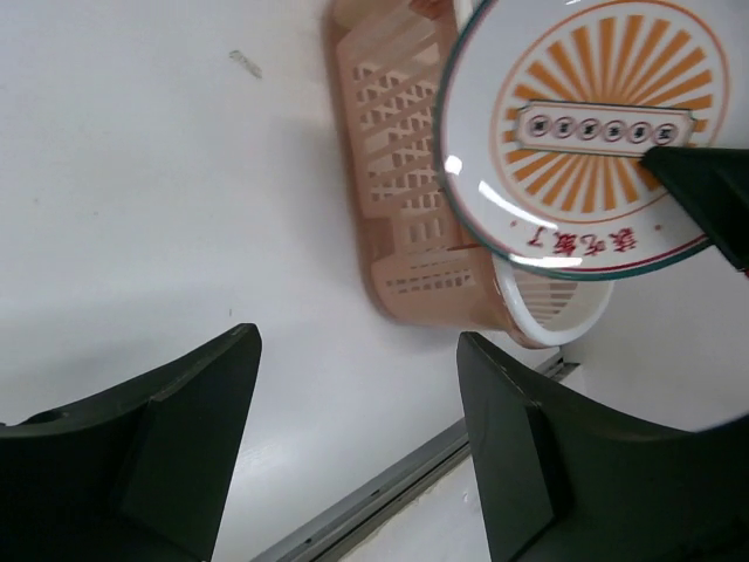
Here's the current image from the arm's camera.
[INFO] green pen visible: no
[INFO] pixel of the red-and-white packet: not in view
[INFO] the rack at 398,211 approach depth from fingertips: 22 cm
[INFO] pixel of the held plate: 585,117
